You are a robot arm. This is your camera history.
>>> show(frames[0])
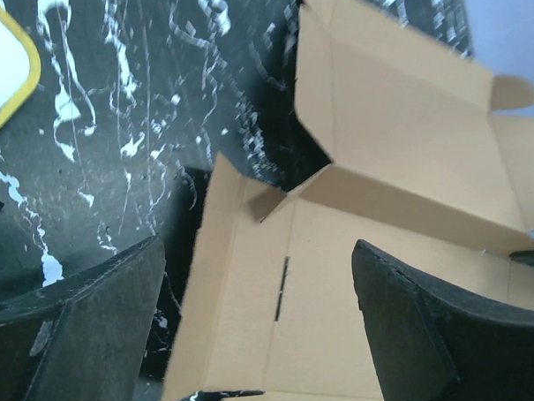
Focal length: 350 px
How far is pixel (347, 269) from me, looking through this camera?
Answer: 37.5 cm.
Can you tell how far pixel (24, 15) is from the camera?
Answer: 21.7 cm.
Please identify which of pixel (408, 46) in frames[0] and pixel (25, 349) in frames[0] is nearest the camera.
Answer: Pixel (25, 349) in frames[0].
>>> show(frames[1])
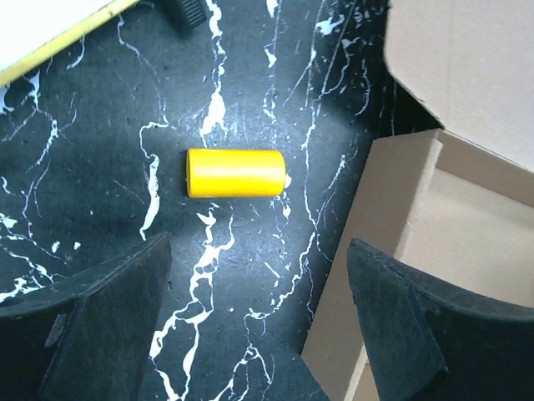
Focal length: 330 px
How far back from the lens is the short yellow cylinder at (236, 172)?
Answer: 19.4 cm.
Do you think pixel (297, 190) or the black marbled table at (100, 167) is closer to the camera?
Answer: The black marbled table at (100, 167).
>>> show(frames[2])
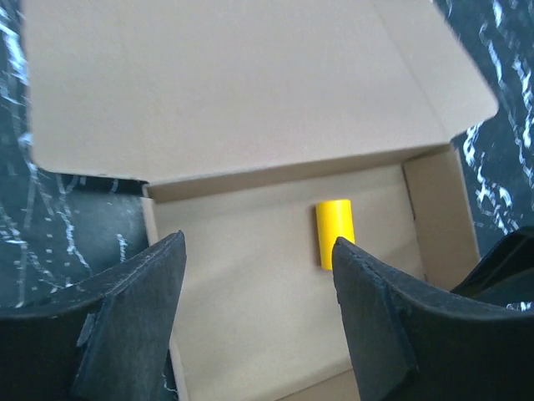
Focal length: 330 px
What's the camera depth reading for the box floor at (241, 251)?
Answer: 27.0 cm.
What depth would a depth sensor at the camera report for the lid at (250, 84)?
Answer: 24.5 cm.
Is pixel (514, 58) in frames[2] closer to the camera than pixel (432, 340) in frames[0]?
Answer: No.
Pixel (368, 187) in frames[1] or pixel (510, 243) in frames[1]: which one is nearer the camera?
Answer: Pixel (368, 187) in frames[1].
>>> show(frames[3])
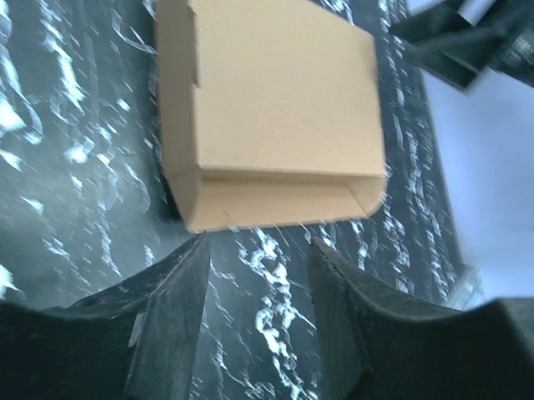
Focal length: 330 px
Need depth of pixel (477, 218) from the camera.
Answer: 69.7 cm.
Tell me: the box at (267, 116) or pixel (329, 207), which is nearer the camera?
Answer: The box at (267, 116).
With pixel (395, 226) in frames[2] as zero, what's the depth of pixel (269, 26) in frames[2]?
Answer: -4.9 cm.
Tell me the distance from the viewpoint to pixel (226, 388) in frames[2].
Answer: 25.7 cm.
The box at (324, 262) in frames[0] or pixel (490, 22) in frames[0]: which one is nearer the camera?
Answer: The box at (324, 262) in frames[0].
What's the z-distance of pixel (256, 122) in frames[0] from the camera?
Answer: 32.1 cm.
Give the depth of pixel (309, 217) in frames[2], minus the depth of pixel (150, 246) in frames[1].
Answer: 16.6 cm.
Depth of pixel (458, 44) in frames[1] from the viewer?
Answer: 20.8 cm.
